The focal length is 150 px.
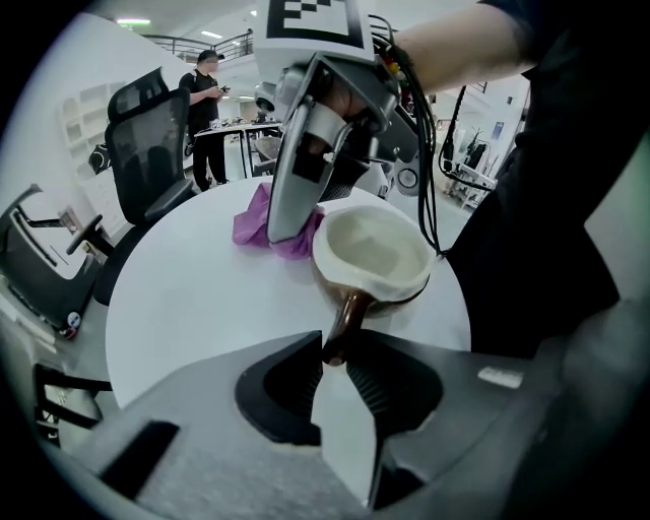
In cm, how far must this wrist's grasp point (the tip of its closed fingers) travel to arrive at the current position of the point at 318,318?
4.6

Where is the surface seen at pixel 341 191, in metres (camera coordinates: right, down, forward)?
(0.012, -0.071, 0.156)

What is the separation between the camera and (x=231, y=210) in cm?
22.7

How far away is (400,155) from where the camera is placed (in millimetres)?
119

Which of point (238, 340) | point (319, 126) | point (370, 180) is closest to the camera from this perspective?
point (319, 126)

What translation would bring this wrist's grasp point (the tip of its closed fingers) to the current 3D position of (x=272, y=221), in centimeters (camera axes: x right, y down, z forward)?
(-5.6, -8.3, 1.2)

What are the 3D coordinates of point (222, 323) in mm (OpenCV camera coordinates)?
(-105, 65, 125)

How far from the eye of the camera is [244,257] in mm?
178

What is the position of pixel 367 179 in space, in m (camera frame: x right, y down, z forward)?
(0.171, -0.369, 0.668)

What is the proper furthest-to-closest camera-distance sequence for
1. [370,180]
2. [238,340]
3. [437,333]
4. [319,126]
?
[370,180]
[437,333]
[238,340]
[319,126]

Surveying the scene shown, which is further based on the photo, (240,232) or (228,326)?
(240,232)

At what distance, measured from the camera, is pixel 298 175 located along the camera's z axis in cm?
10.0

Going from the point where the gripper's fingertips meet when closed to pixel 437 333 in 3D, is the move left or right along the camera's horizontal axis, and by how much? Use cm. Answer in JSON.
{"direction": "right", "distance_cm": 12.4}

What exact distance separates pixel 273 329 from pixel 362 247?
112 mm

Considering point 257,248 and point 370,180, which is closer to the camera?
point 257,248

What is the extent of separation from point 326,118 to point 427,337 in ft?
0.760

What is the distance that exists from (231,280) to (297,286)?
3.02 inches

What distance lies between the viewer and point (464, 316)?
0.585 ft

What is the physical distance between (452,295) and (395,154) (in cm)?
21.8

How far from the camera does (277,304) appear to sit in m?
0.152

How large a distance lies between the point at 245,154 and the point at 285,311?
206.2 centimetres

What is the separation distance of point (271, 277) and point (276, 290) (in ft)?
0.059

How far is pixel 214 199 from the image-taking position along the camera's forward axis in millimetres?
240

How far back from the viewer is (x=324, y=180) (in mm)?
106

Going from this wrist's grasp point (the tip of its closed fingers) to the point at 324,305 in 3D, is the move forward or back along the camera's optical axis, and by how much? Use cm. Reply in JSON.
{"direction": "forward", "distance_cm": 5.0}

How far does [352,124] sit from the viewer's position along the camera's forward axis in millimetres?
96
